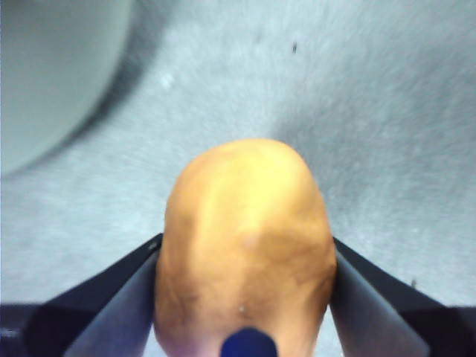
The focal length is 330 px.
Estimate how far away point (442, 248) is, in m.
0.210
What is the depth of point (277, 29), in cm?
22.1
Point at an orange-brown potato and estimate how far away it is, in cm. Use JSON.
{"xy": [247, 259], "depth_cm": 8.6}
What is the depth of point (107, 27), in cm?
18.6
